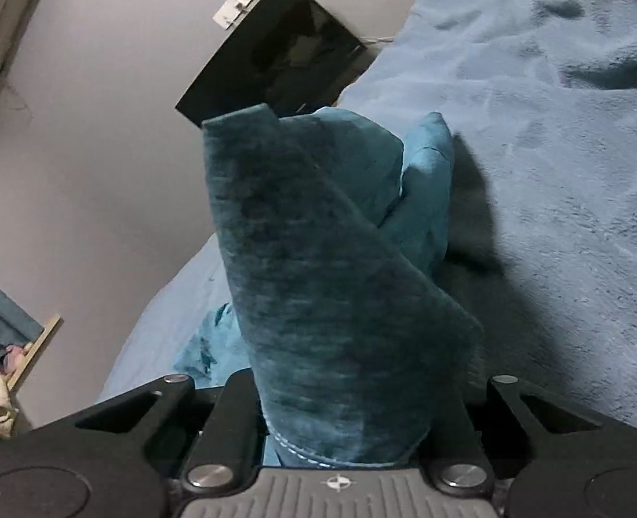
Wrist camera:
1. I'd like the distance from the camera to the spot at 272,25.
Roughly 63.6 in.
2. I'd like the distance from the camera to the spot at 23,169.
Roughly 94.3 in.
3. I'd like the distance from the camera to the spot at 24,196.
Roughly 91.6 in.
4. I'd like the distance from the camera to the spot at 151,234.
Roughly 101.6 in.
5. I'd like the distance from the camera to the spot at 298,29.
Roughly 63.5 in.
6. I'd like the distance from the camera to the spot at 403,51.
Roughly 29.8 in.
